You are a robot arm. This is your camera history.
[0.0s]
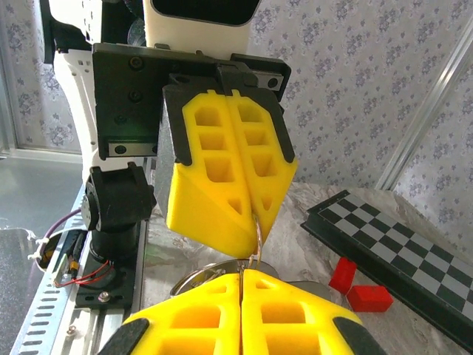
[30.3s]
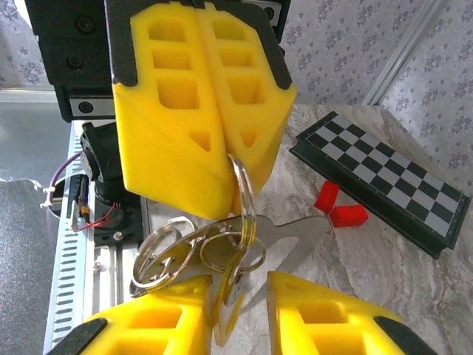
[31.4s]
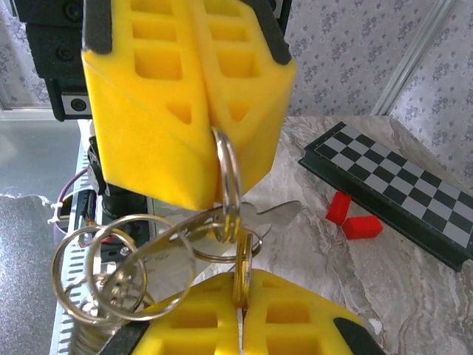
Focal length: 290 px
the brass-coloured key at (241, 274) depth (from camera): 75 mm.
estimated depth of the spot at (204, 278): 419 mm.
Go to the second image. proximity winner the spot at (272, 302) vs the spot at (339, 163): The spot at (272, 302).
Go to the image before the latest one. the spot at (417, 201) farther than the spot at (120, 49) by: 495 mm.
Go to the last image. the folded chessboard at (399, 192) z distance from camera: 566 mm.
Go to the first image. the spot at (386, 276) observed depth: 509 mm.
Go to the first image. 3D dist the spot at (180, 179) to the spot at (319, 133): 740 mm.
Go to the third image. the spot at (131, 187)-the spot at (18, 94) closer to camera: The spot at (131, 187).
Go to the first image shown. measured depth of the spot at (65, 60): 398 mm.
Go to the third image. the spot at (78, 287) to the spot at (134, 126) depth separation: 319 mm.
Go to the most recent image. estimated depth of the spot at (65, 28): 100 mm.
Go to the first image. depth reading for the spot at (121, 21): 224 mm.
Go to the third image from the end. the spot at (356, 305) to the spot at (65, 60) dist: 564 mm.
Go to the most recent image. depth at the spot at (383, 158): 639 mm.
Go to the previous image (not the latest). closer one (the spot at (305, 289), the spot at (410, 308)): The spot at (305, 289).
